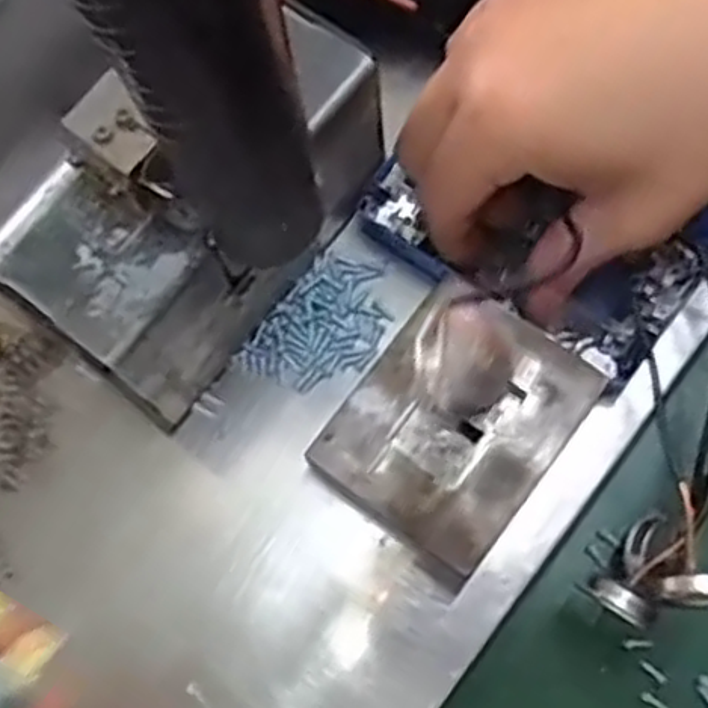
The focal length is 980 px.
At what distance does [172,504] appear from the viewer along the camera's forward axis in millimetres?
342

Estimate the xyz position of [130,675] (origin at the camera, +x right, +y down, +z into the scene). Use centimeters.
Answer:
(-7.3, 10.5, 31.9)

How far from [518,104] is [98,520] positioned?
0.198 metres

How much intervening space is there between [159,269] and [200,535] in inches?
4.15

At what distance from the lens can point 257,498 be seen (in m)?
0.340

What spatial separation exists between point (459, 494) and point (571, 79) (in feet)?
0.418

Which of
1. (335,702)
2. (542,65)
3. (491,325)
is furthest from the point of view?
(335,702)

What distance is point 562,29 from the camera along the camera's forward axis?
0.272 m

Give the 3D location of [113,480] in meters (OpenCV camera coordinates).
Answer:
(-0.085, 0.045, 0.347)

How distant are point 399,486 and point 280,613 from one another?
0.203ft

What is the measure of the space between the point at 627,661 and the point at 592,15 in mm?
209

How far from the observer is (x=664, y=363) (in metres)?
0.368

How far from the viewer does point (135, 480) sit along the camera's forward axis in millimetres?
347

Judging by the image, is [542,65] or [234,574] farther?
[234,574]

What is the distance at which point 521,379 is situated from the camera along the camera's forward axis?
31.8 cm

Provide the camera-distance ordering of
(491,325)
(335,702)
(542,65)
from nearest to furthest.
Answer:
(491,325) < (542,65) < (335,702)

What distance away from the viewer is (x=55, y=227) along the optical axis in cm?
28.3

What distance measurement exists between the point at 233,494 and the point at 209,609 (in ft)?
0.130

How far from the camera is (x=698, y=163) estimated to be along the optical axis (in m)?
0.274

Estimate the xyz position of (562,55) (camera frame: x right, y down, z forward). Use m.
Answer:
(0.056, -0.080, 0.267)

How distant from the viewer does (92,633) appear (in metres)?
0.325

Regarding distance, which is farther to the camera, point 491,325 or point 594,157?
point 594,157

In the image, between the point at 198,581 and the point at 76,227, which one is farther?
the point at 198,581
